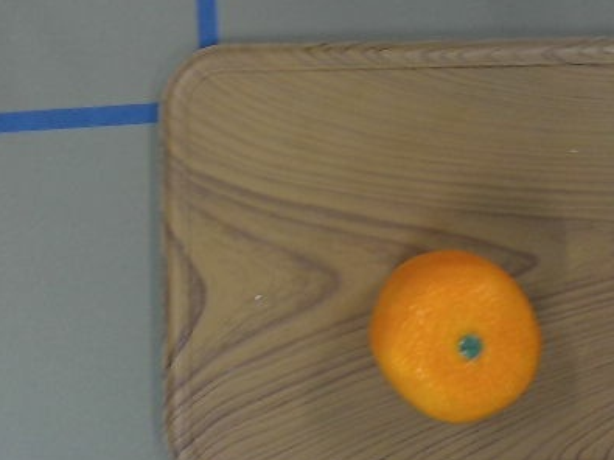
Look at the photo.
<question>Teleop here, how wide is the orange so I can set the jaws? Measure in cm. No need to be exact. Say it as you would aloud.</question>
<answer>seven centimetres</answer>
<question>Give me the depth of the orange. Measure in cm. No need to be exact. Say it as you would aloud.</question>
<answer>thirty centimetres</answer>
